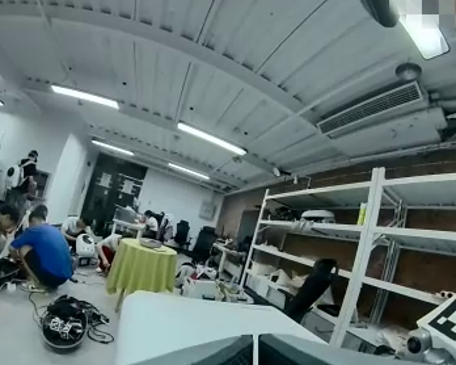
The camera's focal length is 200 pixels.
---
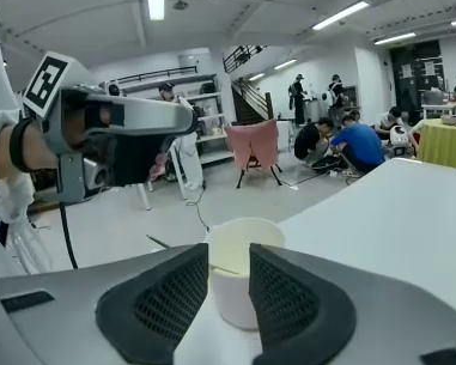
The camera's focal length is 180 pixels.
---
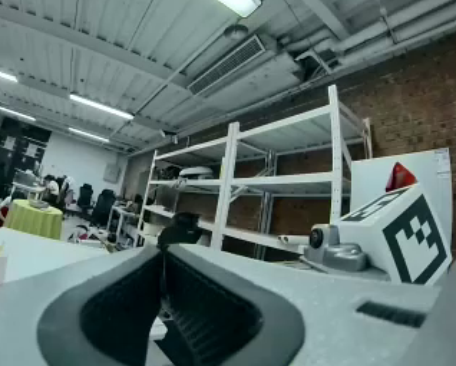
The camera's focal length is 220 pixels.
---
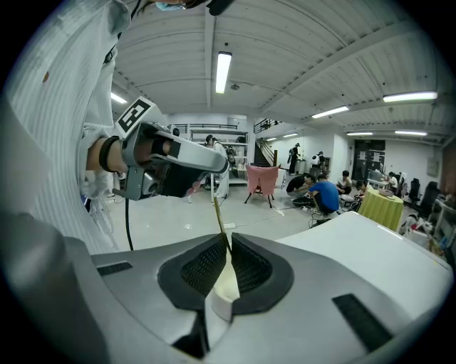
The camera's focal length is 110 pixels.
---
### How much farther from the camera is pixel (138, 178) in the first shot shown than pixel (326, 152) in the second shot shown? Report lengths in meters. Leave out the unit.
3.11

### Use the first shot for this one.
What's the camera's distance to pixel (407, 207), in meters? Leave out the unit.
1.66

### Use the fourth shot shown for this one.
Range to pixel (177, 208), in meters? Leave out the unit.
2.08

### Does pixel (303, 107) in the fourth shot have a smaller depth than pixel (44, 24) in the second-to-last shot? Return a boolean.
false

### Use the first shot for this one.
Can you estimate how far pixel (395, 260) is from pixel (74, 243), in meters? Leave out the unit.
4.33

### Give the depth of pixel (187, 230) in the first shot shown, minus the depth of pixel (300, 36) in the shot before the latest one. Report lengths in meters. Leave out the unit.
3.51

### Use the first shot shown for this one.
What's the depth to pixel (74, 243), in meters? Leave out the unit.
2.66

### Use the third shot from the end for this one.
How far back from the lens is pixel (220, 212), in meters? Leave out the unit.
2.05

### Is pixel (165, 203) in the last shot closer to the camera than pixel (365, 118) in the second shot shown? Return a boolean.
true

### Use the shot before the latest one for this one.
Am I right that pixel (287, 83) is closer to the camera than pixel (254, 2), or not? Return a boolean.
false

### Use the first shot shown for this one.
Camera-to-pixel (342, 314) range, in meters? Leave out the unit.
1.24

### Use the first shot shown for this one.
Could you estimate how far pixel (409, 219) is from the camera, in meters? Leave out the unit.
1.60

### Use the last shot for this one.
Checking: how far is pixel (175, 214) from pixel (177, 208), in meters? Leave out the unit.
0.23

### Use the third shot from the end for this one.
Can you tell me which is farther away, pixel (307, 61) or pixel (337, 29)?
pixel (307, 61)

